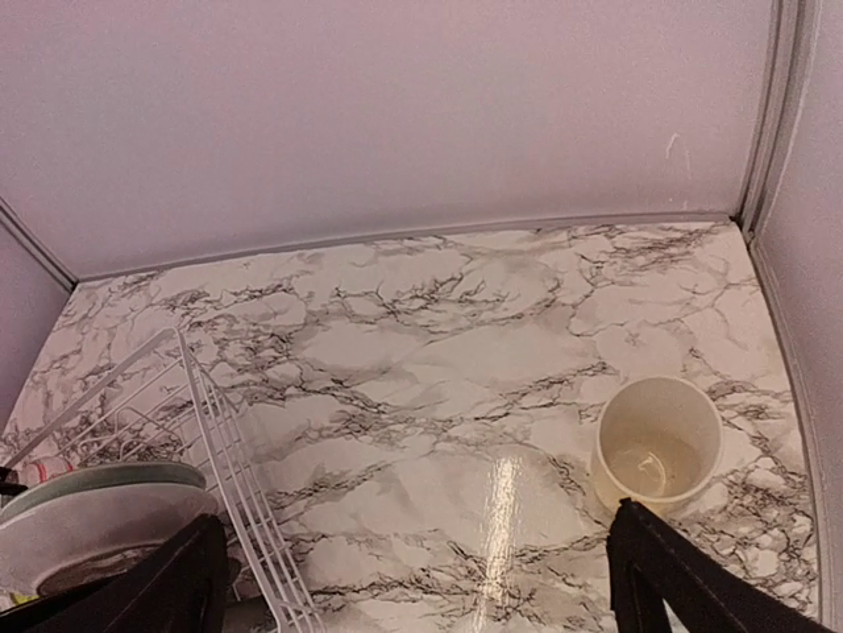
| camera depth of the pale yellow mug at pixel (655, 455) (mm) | 301 |
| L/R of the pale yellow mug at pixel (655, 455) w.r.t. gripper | right |
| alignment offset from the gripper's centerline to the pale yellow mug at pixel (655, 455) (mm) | right 187, down 141 |
